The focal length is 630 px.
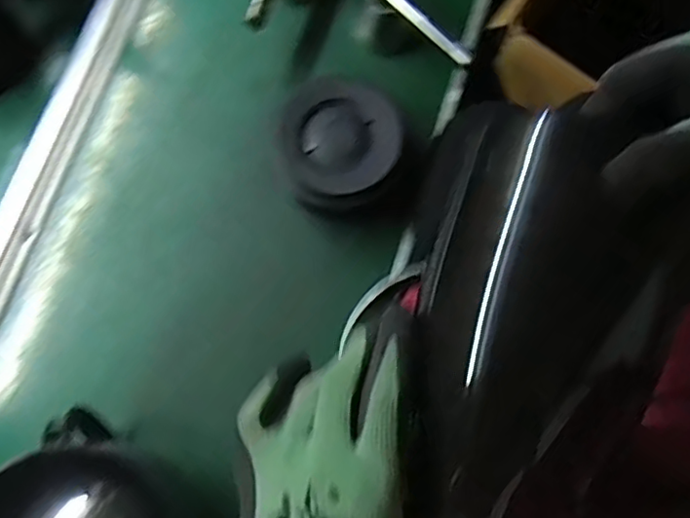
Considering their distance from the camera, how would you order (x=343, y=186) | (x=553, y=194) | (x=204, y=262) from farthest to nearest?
1. (x=204, y=262)
2. (x=343, y=186)
3. (x=553, y=194)

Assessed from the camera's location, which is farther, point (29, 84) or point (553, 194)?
point (29, 84)

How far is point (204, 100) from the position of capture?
61.0 centimetres

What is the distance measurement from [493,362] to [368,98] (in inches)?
12.19

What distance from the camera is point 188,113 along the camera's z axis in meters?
0.605

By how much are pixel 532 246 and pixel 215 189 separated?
1.227 feet

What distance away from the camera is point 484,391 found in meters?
0.319

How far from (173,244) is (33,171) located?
0.490 ft

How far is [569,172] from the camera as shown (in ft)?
0.973

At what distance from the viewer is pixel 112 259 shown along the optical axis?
1.901 ft

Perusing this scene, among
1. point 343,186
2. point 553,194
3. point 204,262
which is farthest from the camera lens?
point 204,262

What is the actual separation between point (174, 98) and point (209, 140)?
5.1cm

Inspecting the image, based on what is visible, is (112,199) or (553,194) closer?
(553,194)

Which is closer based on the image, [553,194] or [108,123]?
[553,194]

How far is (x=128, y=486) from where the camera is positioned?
0.386 m

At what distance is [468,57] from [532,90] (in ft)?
0.369

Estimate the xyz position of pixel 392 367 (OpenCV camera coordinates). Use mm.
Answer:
(22, 50, 289)

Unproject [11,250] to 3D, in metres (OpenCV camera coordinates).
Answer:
(-0.308, -0.008, 0.578)

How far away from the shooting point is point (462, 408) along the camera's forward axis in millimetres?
317

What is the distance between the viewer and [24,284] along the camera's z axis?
0.573 meters

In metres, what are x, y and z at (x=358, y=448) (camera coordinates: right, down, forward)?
(0.006, 0.083, 0.275)

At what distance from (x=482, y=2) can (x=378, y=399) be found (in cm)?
49.5

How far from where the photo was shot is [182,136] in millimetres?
602
